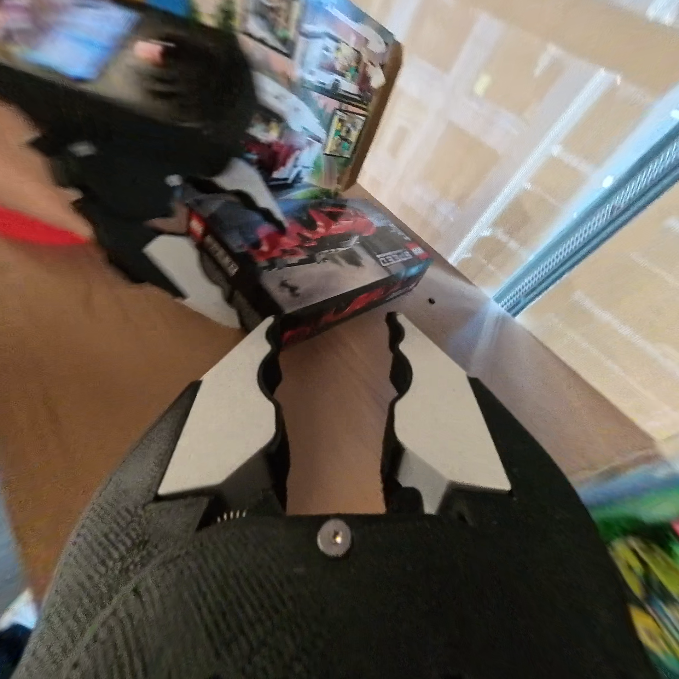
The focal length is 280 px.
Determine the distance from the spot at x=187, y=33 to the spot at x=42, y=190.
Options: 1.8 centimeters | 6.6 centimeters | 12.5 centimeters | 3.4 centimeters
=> 12.5 centimeters
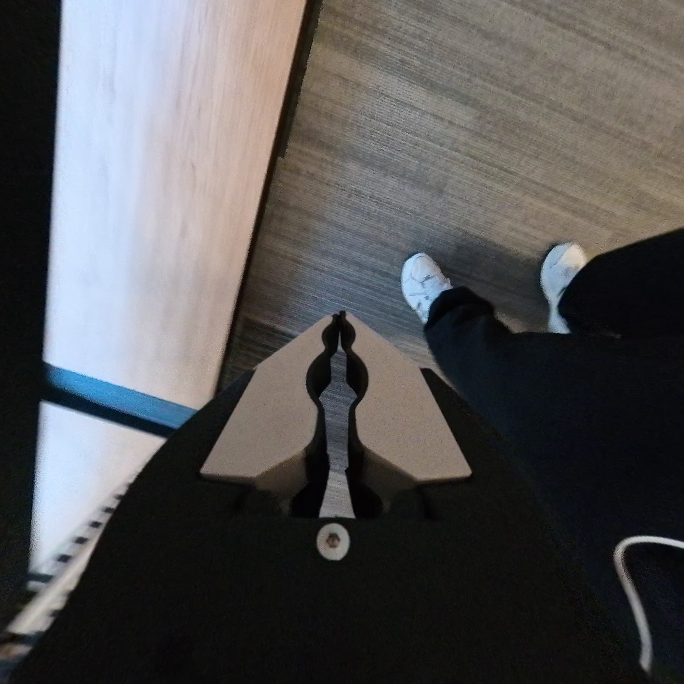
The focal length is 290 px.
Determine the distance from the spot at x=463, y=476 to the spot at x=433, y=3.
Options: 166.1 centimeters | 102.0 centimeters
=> 102.0 centimeters
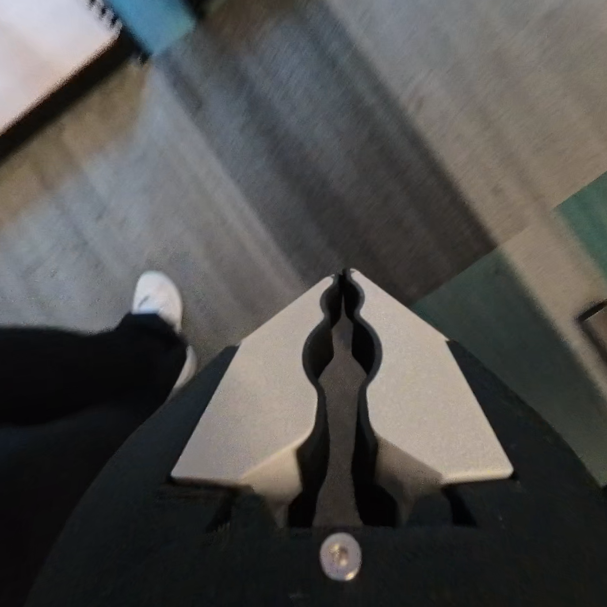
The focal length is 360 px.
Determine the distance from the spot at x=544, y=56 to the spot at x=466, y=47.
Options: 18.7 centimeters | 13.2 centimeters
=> 18.7 centimeters
